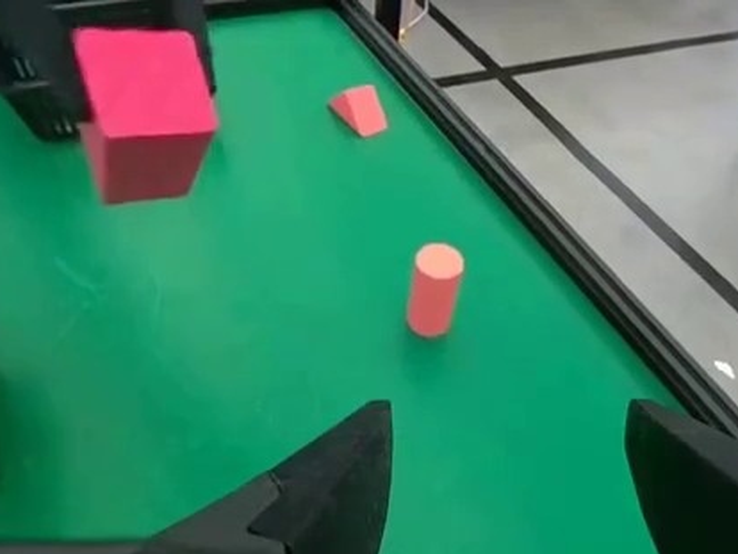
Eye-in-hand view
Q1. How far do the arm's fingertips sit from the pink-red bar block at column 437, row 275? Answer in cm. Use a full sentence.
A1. The distance separating the pink-red bar block at column 437, row 275 from the fingertips is 23.7 cm.

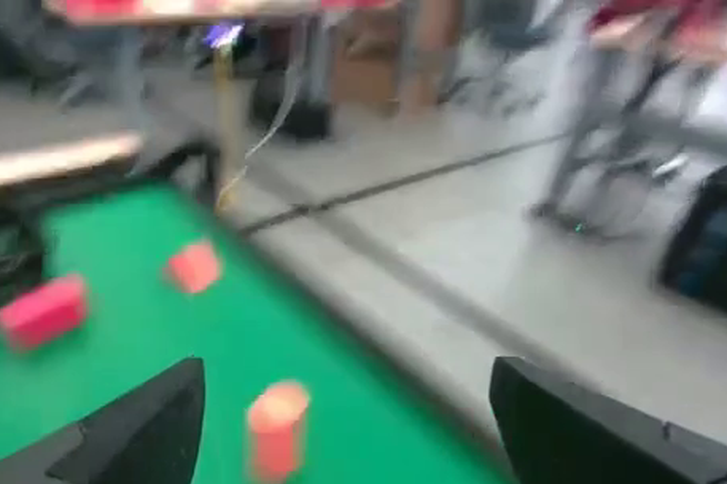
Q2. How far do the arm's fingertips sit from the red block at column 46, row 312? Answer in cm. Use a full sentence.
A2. The distance separating the red block at column 46, row 312 from the fingertips is 38.6 cm.

